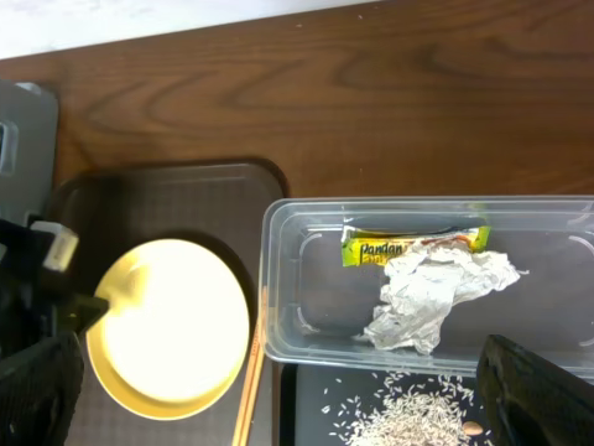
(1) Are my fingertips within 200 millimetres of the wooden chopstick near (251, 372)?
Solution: No
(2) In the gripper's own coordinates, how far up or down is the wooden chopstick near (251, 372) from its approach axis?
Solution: 241 millimetres down
